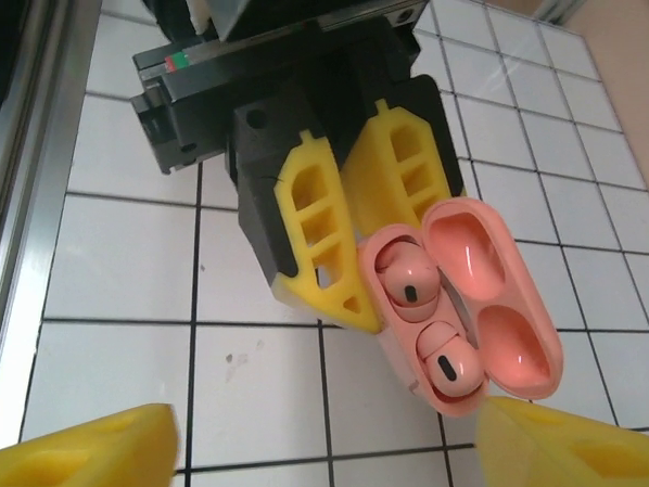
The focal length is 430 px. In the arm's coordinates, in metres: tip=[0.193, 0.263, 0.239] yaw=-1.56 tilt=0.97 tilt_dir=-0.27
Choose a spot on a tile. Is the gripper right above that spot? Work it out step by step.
Tile: pixel (124, 254)
Going straight down, the gripper lands at: (198, 456)
Offset right in the picture ≈ -0.069 m
Offset up in the picture ≈ 0.139 m
Picture right, in the arm's axes = (cos(yaw), sin(yaw)) = (cos(-1.56), sin(-1.56)) = (0.011, -1.000)
Picture up, in the arm's axes = (-sin(yaw), cos(yaw)) = (1.000, 0.011)
Move = offset right × picture right + offset up × picture up = -0.069 × (0.011, -1.000) + 0.139 × (1.000, 0.011) = (0.138, 0.071) m
New position = tip + move = (0.193, 0.263) + (0.138, 0.071) = (0.331, 0.334) m
Distance to move = √(0.138² + 0.071²) = 0.155 m
Lined up (within 0.02 m)? 0.155 ≥ 0.02, so no
